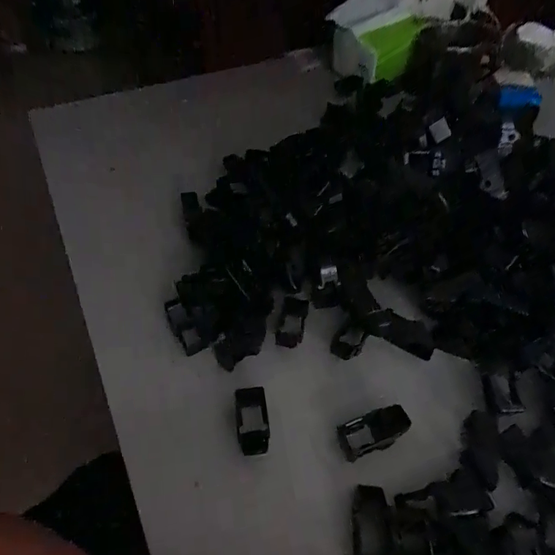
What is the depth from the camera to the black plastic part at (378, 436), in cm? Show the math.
Edges: (340, 447), (408, 416)
Real size parallel to the image plane ≈ 5.2 cm
Size in the image = √((408 − 340)² + (447 − 416)²) = 75 px
Focal length ≈ 460 px
Distance = focal length × real size ÷ size in the image = 460 × 5.2 ÷ 75 = 31.9 cm
